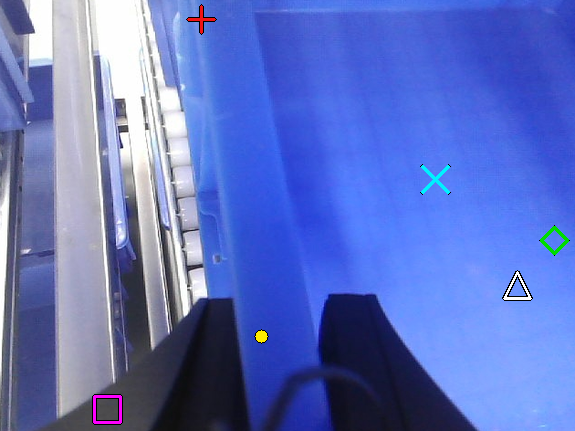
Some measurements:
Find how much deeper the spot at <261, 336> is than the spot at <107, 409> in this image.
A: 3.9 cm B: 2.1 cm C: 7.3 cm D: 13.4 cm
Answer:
B
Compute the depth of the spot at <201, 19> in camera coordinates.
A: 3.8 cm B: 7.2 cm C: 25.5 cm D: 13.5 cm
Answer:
D
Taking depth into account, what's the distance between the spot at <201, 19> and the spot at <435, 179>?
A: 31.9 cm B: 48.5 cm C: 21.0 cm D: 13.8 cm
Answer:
C
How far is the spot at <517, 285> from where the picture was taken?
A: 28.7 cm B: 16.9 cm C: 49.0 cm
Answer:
A
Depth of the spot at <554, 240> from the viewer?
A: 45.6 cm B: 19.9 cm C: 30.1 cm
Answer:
C
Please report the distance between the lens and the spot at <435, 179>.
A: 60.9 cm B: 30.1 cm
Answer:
B
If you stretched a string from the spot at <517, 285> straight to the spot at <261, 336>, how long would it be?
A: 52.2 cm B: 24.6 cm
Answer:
B
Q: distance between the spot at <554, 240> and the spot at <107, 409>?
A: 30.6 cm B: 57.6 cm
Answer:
A
